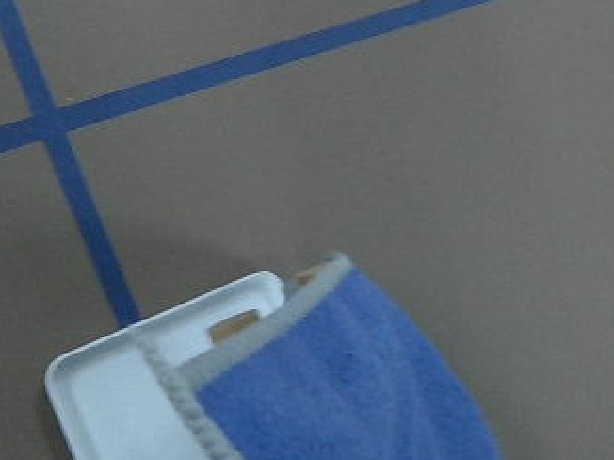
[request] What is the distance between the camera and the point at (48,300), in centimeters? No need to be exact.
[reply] The camera is 33 cm from the point at (48,300).
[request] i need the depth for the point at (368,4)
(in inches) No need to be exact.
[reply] 16 in, roughly.
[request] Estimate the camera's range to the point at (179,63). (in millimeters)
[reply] Depth: 367 mm.
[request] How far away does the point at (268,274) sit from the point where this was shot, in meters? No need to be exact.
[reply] Roughly 0.37 m.
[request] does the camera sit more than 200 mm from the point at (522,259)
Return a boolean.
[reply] True
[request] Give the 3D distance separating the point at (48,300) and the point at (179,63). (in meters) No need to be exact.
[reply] Roughly 0.11 m in a straight line.
